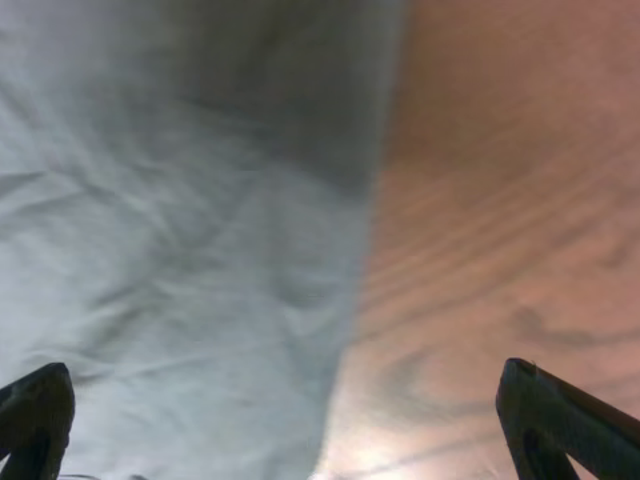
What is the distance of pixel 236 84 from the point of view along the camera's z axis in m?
0.194

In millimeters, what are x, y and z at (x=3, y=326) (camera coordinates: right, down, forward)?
(-152, 41, 193)

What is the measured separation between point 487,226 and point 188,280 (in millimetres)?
146

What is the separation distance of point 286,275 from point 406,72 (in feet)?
0.360

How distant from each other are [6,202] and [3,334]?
0.064m

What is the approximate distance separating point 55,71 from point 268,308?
0.480ft

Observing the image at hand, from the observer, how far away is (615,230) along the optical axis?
0.738 ft

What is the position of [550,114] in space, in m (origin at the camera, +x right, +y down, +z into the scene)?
(0.109, -0.060, 0.214)

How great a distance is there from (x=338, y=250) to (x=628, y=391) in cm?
16.9

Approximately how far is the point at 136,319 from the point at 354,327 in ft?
0.346

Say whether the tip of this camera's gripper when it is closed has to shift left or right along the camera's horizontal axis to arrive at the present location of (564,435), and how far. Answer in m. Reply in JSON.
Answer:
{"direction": "right", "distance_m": 0.050}

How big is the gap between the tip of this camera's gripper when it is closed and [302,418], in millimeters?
135

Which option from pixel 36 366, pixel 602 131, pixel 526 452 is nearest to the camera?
pixel 526 452

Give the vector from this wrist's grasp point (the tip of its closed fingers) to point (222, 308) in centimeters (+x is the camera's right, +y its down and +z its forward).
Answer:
(-3.9, -0.1, 11.1)

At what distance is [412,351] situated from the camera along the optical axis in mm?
220

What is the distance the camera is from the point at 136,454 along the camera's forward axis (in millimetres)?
209

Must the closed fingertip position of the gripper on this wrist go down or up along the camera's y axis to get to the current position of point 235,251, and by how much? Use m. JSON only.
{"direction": "up", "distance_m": 0.029}

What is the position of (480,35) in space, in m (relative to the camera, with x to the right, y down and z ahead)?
(0.074, -0.095, 0.206)

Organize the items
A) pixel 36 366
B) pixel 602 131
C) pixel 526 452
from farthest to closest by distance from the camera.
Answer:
pixel 602 131 → pixel 36 366 → pixel 526 452

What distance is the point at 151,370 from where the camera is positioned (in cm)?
20.5

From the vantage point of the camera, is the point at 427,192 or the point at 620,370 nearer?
the point at 427,192

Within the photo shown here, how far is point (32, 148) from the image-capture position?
0.609 feet

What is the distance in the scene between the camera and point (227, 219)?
20.1cm

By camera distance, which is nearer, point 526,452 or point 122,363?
point 526,452

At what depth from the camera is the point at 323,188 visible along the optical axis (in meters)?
0.205

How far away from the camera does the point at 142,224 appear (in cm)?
19.6

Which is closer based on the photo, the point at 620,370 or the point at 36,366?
the point at 36,366
